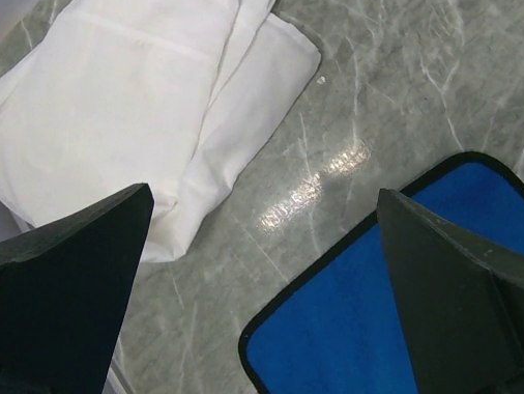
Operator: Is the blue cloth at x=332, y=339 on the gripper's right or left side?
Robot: right
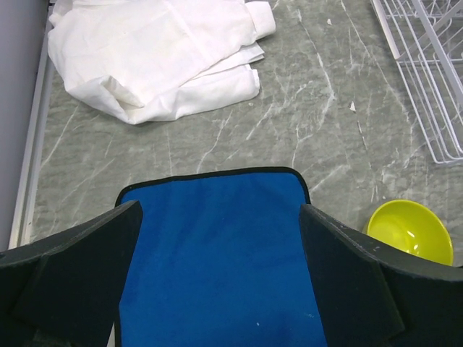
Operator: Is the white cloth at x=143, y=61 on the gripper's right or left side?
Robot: left
